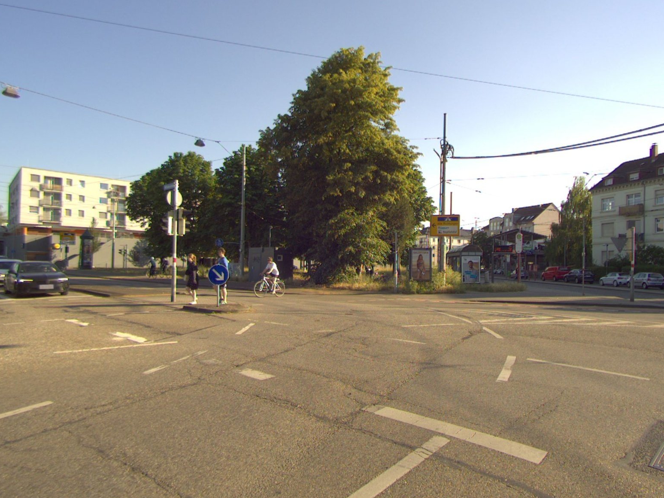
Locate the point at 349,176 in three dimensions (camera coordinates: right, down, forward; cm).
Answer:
(105, -420, 2549)

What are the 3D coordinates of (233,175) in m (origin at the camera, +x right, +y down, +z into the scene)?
(-9.75, -6.97, 42.15)

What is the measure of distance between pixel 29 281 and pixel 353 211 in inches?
774

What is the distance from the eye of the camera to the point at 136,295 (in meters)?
16.6

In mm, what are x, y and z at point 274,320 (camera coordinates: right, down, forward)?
(-1280, 1552, 9502)

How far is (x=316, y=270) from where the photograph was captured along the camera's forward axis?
28.9 m

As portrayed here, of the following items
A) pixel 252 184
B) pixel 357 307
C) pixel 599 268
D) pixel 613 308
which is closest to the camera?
pixel 357 307

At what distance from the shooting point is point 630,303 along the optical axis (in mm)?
17185

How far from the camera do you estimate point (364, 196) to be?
95.5 feet

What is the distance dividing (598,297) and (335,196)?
1610cm

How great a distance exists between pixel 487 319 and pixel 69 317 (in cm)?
1001

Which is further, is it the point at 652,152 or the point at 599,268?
the point at 652,152

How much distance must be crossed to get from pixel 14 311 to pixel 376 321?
969cm

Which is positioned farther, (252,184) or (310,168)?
(252,184)

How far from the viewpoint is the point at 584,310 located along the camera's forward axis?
13.6 metres

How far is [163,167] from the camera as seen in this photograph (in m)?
47.7

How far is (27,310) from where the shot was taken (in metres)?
11.6

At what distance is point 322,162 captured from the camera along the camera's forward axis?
2909cm

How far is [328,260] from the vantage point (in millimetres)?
28377

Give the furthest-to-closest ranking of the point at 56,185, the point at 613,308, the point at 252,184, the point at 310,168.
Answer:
the point at 56,185 → the point at 252,184 → the point at 310,168 → the point at 613,308

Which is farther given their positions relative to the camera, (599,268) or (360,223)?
(599,268)

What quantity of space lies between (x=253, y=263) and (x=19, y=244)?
68445 millimetres

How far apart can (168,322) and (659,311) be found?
50.4 feet
